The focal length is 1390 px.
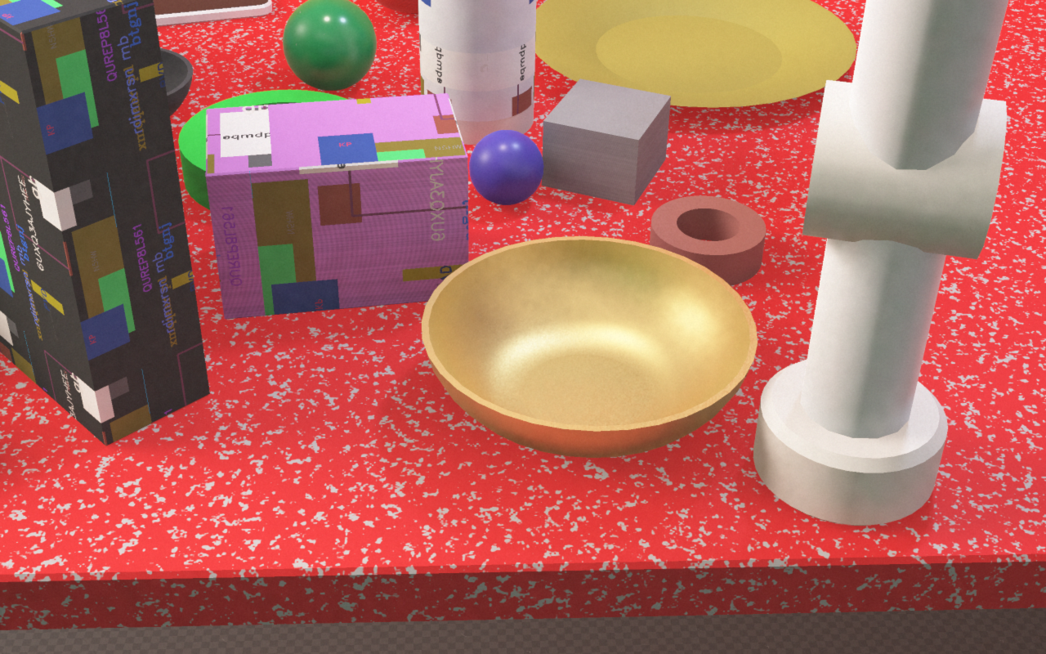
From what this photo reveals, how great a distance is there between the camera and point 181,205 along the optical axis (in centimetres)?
55.6

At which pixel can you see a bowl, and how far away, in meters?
(588,344), 0.640 meters

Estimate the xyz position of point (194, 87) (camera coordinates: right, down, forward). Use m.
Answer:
(-0.203, -0.148, 0.861)

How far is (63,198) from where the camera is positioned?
1.691ft

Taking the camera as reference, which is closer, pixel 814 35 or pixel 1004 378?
pixel 1004 378

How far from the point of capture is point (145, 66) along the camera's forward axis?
51.6cm

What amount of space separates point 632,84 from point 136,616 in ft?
1.524

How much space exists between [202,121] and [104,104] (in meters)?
0.264

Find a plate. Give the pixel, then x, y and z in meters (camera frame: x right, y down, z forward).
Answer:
(697, 47), at (0.114, -0.182, 0.911)

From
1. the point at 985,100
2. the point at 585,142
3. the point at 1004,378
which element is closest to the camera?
the point at 985,100

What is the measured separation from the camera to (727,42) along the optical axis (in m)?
0.918

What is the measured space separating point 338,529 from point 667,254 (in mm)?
200

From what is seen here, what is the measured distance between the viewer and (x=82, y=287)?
539 mm

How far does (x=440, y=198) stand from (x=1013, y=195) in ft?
1.091

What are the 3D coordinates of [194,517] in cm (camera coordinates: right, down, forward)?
(-12.9, 7.5, 54.8)

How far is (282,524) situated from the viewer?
54.6cm

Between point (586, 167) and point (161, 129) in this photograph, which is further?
point (586, 167)

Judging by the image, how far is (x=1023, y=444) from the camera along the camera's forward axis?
0.593 meters

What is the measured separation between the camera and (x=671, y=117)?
83.8 cm
